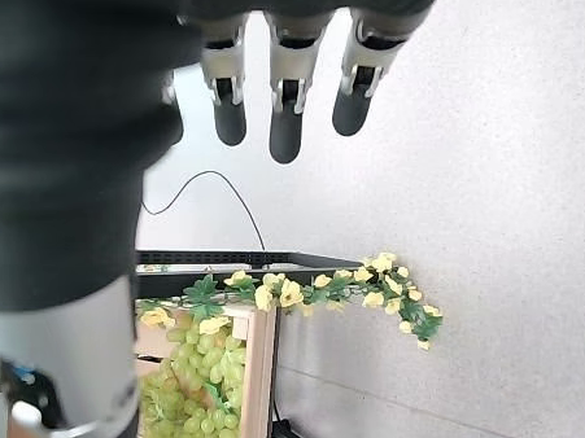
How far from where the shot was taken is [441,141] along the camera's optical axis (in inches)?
31.82

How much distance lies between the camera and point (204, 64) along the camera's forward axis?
0.504 ft

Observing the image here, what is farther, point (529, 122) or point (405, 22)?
point (529, 122)

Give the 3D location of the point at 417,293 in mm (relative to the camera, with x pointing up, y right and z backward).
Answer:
(-139, 227, -801)

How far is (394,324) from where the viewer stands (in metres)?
0.840

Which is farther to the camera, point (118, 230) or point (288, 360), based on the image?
point (288, 360)

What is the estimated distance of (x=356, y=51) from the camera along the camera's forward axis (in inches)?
5.73

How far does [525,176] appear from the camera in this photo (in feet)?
2.358

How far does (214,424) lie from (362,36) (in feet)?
1.964

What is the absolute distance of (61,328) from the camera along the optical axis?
6.2 centimetres

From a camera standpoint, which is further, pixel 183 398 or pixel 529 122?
pixel 529 122

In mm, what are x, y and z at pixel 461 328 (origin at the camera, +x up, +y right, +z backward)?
(-191, 288, -760)

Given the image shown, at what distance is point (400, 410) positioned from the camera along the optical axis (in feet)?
2.691

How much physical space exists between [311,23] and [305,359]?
946 mm

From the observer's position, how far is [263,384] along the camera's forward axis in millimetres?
570

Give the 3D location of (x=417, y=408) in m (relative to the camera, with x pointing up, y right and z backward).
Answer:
(-0.355, 0.228, -0.799)

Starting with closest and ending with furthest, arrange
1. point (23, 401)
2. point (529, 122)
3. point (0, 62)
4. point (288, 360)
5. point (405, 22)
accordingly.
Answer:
point (0, 62) → point (23, 401) → point (405, 22) → point (529, 122) → point (288, 360)

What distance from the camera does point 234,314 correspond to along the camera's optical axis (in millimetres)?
534

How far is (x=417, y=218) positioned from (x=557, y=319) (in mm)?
266

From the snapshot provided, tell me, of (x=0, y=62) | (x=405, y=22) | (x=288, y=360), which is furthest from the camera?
(x=288, y=360)

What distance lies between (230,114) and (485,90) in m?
0.702

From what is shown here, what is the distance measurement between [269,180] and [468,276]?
552mm

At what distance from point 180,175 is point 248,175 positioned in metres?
0.371
